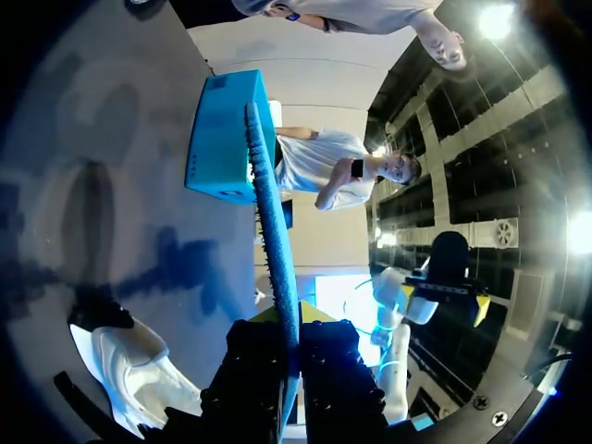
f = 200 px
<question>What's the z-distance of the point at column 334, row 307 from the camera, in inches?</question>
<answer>77.4</answer>
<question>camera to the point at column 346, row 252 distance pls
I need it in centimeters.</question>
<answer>235.5</answer>
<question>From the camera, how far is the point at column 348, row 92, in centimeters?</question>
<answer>182.9</answer>
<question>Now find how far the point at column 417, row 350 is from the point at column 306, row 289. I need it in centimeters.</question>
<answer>386.0</answer>
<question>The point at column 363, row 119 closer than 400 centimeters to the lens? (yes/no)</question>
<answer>Yes.</answer>
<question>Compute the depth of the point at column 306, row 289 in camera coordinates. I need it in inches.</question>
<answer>89.8</answer>
